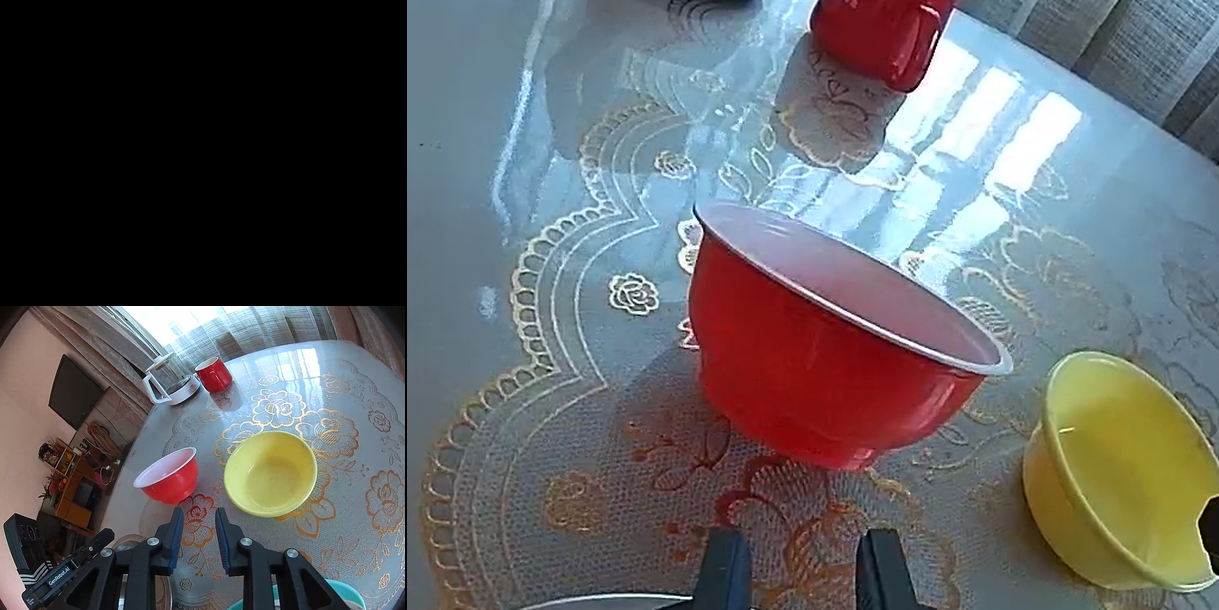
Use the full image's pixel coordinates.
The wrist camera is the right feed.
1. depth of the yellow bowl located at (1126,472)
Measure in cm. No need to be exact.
around 33 cm
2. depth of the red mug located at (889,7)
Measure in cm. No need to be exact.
around 44 cm
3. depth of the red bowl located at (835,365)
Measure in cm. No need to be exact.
around 21 cm
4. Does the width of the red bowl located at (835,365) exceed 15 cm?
no
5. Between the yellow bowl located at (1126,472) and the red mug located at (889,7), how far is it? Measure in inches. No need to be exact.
around 13 in
